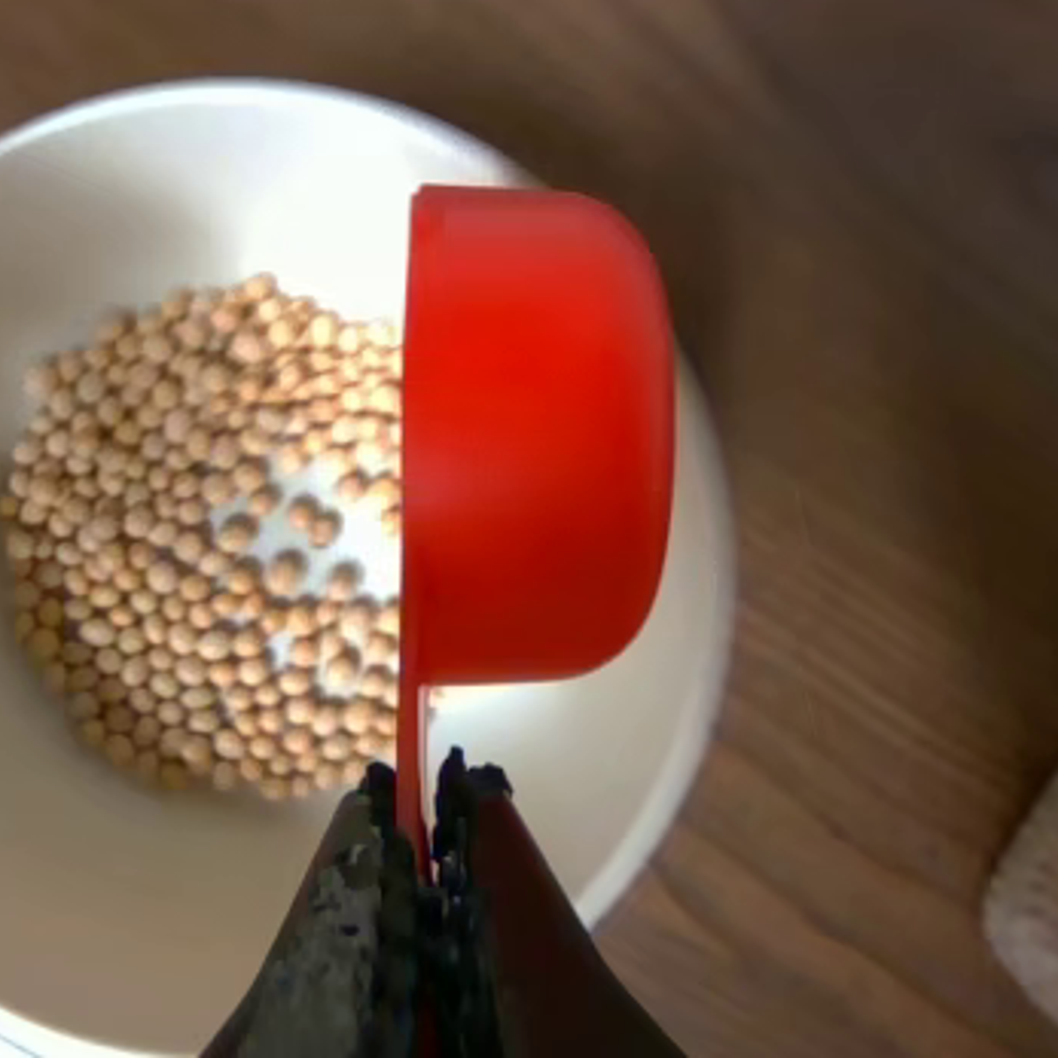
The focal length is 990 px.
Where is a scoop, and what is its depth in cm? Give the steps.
Position in the image: (538, 391)
Endpoints: (404, 520), (669, 525)
Apparent span = √((669 − 404)² + (525 − 520)²) = 265 px
True span ≈ 2.8 cm
Distance from the camera = focal length × true span / apparent span = 990 × 2.8 / 265 = 10.5 cm
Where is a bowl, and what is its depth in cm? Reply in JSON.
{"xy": [83, 891], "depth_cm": 19.4}
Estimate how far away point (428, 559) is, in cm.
9.6
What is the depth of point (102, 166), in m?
0.17
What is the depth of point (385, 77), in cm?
26.7
